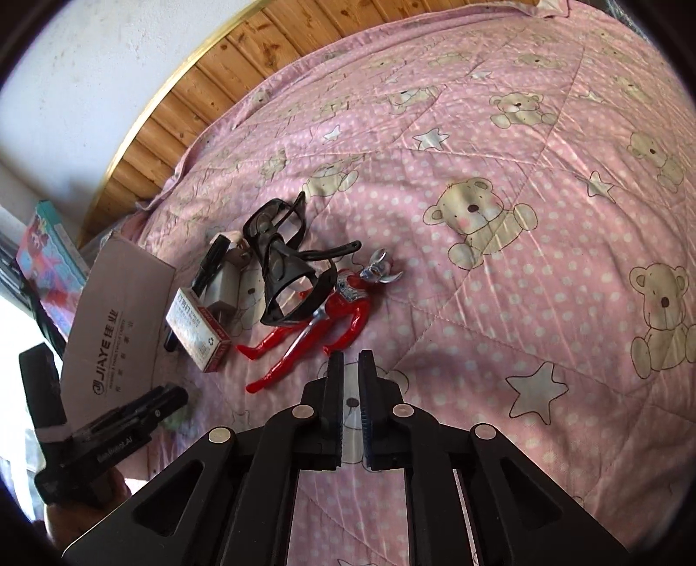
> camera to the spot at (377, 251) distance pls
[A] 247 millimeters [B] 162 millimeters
B
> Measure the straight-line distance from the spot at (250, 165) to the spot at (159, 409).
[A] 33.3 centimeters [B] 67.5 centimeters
A
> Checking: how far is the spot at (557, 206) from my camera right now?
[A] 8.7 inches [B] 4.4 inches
B
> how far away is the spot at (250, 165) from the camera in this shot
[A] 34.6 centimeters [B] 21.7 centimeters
A
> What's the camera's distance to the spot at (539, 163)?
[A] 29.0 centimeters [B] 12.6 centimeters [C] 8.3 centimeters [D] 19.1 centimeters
B
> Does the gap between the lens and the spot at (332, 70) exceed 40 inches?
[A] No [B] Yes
A
